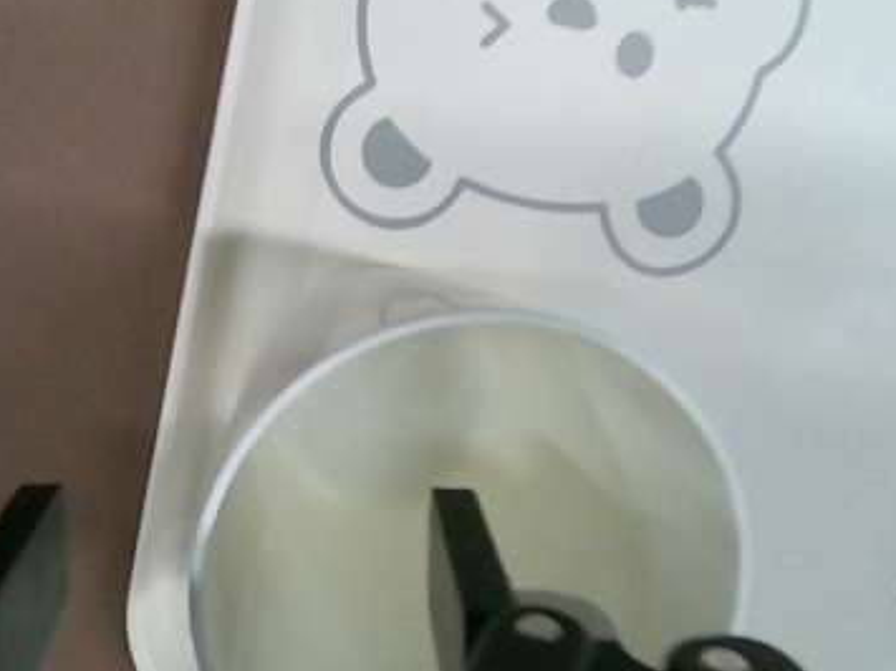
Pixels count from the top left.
From the end effector fingertips to the cup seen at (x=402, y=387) it is 0.055 meters.
For the fingers to line up with the cream bear tray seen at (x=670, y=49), the hand should shift 0.088 meters right.
For the fingertips to be even with the cream bear tray, the arm must advance 0.053 meters.
